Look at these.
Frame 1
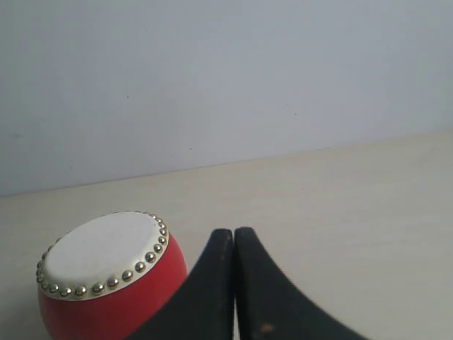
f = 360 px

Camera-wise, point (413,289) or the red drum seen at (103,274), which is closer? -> red drum seen at (103,274)
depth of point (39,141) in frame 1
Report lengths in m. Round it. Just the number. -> 0.71
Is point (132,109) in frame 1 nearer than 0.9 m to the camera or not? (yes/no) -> Yes.
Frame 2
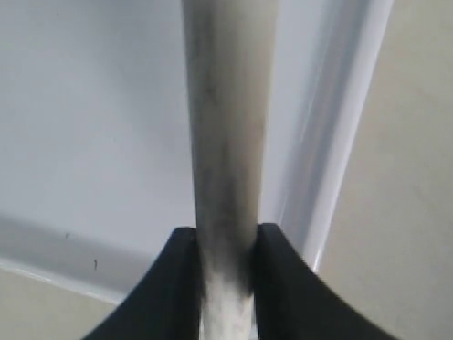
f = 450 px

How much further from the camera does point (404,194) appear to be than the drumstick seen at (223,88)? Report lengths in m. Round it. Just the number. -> 0.09
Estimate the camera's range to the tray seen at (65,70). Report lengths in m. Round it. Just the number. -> 0.18
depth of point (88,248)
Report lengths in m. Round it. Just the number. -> 0.20
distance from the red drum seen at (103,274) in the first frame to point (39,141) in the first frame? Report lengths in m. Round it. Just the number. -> 0.51
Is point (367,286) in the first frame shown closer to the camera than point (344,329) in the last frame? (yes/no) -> No.
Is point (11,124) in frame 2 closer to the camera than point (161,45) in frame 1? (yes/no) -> Yes.
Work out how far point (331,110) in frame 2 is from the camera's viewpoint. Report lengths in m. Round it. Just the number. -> 0.17
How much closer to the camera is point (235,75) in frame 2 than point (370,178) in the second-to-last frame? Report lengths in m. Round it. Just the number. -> 0.50
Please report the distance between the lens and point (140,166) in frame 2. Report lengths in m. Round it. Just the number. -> 0.19
